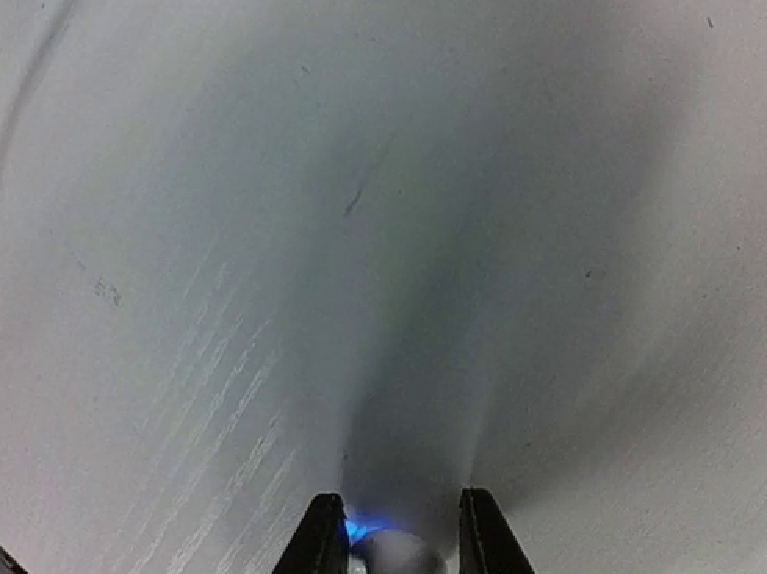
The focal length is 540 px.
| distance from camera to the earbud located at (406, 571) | 9 centimetres |
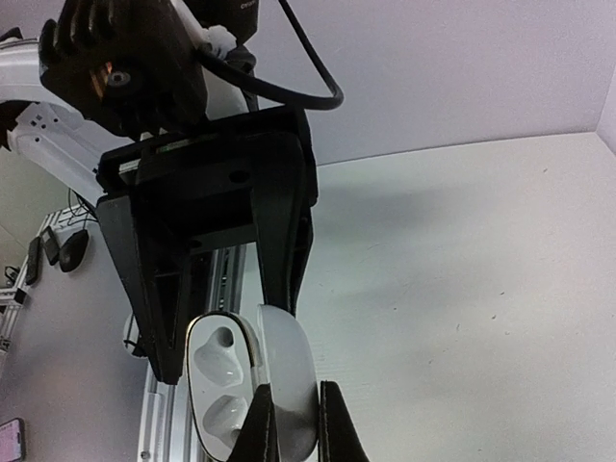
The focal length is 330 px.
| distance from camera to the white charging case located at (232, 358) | 10 centimetres |
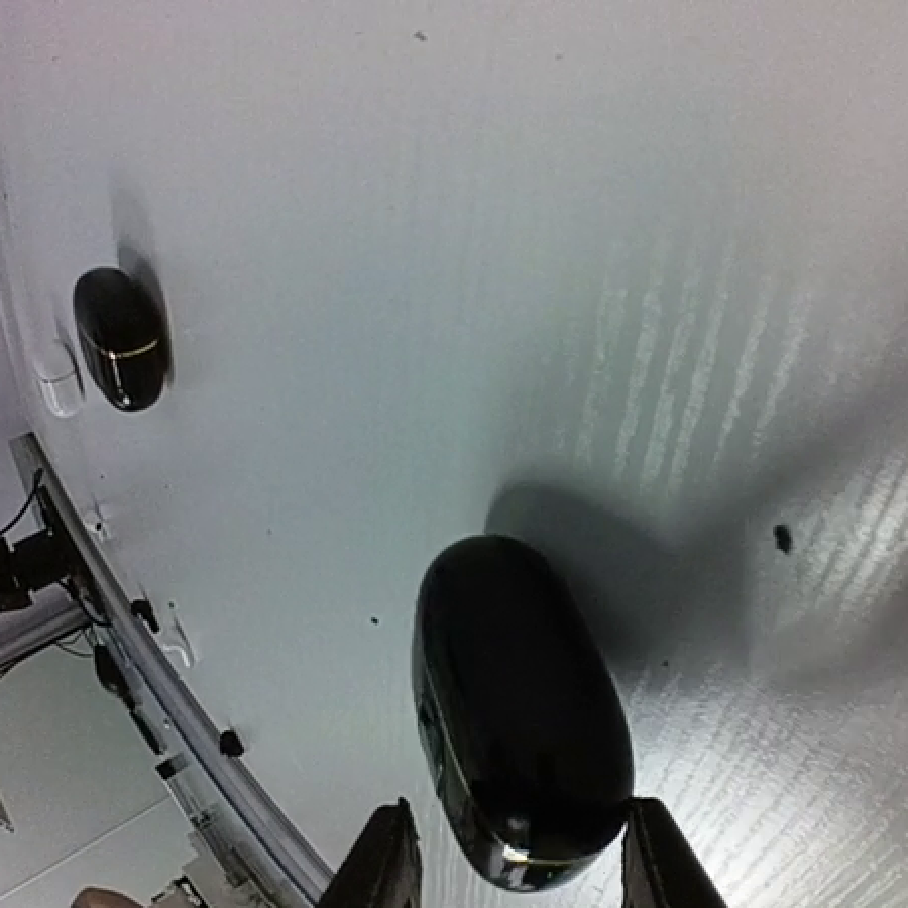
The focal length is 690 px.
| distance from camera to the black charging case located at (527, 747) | 8 centimetres |
